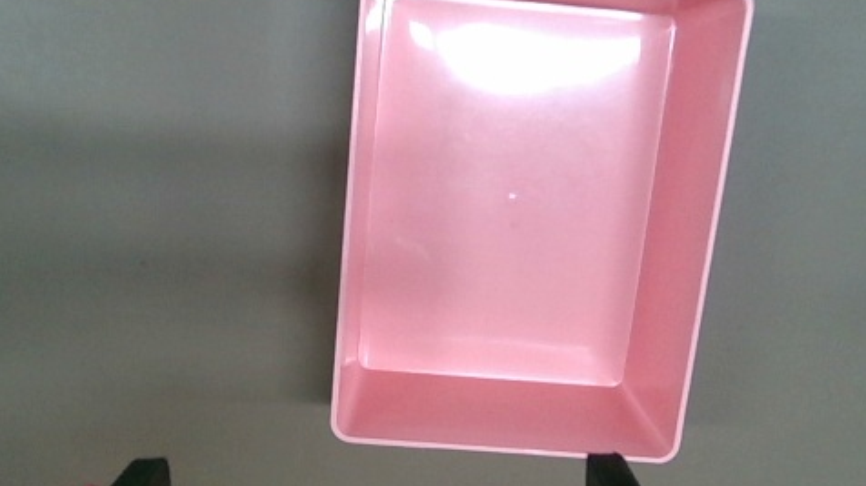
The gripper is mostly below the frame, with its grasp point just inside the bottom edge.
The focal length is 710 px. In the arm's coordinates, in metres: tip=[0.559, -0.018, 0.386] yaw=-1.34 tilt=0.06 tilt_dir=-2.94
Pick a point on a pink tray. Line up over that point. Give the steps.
Pink tray: at (544, 110)
Spot straight below the gripper: (407, 197)
Offset right in the image ≈ 0.106 m
Offset up in the image ≈ 0.066 m
Image right, in the arm's axes = (cos(yaw), sin(yaw)) = (cos(-1.34), sin(-1.34)) = (0.229, -0.973)
Image up, in the arm's axes = (-sin(yaw), cos(yaw)) = (0.973, 0.229)
Move = offset right · image right + offset up · image up = 0.106 · (0.229, -0.973) + 0.066 · (0.973, 0.229) = (0.088, -0.088) m
Goal = tip + move = (0.559, -0.018) + (0.088, -0.088) = (0.647, -0.106) m
Length of the move = √(0.088² + (-0.088)²) = 0.124 m
Lined up to begin with (within 0.02 m)? 0.124 ≥ 0.02, so no
